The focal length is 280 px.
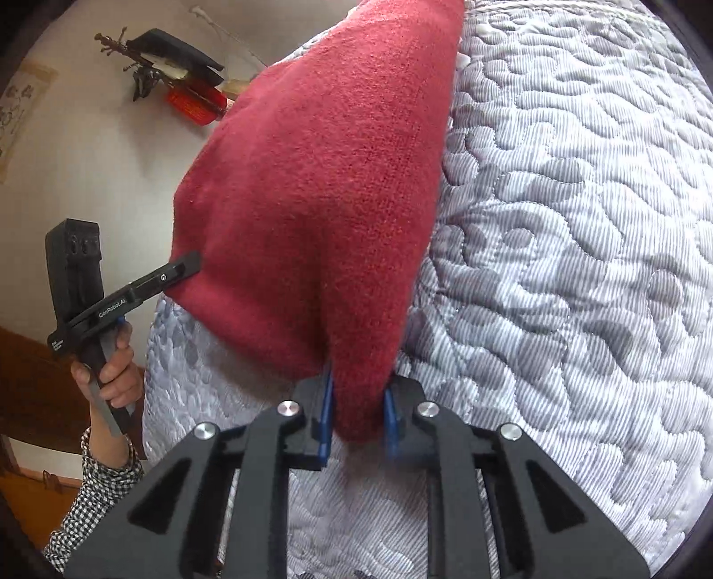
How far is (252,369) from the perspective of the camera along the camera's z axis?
0.173 meters

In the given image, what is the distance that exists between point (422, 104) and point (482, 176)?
0.172ft

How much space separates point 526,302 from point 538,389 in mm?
35

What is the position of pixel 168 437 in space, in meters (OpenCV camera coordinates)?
(-0.235, 0.179, 0.242)

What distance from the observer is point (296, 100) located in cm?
11.2

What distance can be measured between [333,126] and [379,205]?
0.042 meters

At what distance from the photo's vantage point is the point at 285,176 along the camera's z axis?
0.105 m

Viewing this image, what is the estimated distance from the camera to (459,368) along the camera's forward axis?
108 millimetres

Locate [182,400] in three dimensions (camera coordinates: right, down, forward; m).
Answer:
(-0.184, 0.113, 0.225)

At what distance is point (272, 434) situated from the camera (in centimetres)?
6.6

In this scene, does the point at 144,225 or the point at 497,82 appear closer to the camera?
the point at 497,82

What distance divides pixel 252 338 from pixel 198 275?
0.256 feet

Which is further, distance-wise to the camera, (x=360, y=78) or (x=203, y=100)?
(x=203, y=100)

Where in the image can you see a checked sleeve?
(96,486)

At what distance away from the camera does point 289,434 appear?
7.2 centimetres

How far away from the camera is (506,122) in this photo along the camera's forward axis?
11.9 centimetres

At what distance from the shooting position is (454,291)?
0.120m

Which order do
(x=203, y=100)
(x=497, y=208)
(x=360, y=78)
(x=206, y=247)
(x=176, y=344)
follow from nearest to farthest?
1. (x=360, y=78)
2. (x=497, y=208)
3. (x=206, y=247)
4. (x=176, y=344)
5. (x=203, y=100)
